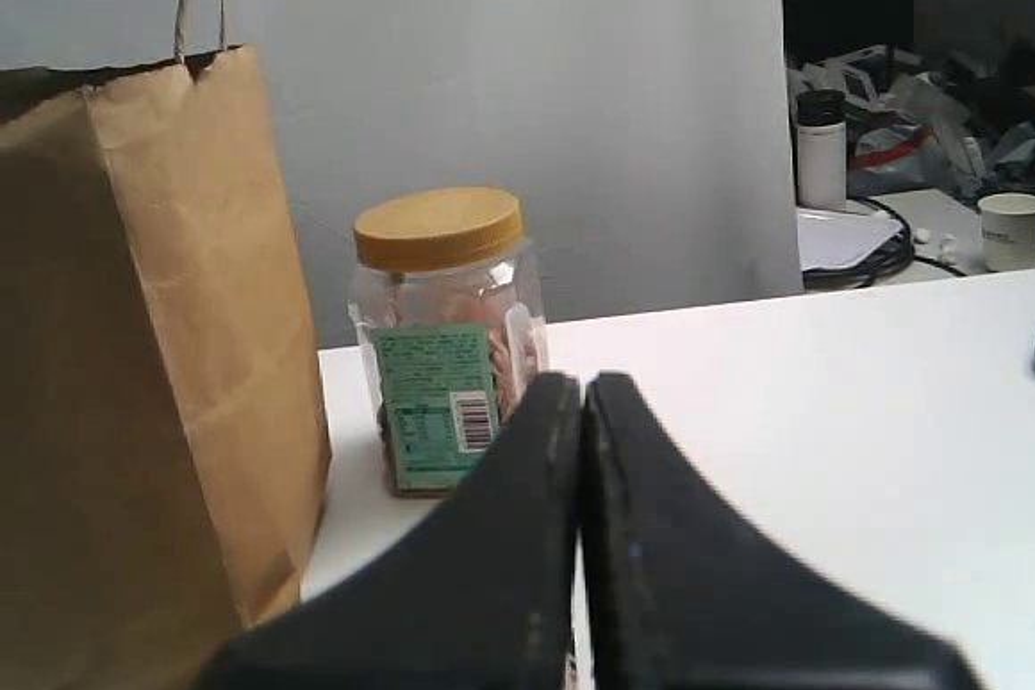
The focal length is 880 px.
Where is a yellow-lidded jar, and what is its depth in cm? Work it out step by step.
Pixel: (447, 305)
Edges: (364, 358), (543, 315)
Span in pixels = sqrt((543 - 364)^2 + (358 - 315)^2) = 184 px
Physical span ≈ 10.3 cm
Depth = focal length * physical span / span in pixels = 880 * 10.3 / 184 = 49.3 cm
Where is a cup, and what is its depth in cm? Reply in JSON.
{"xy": [1012, 216], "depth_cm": 101.4}
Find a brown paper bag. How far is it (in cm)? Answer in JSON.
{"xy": [165, 441], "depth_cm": 32.5}
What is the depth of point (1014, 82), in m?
3.26
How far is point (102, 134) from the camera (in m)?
0.28
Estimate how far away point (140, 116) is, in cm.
30.1
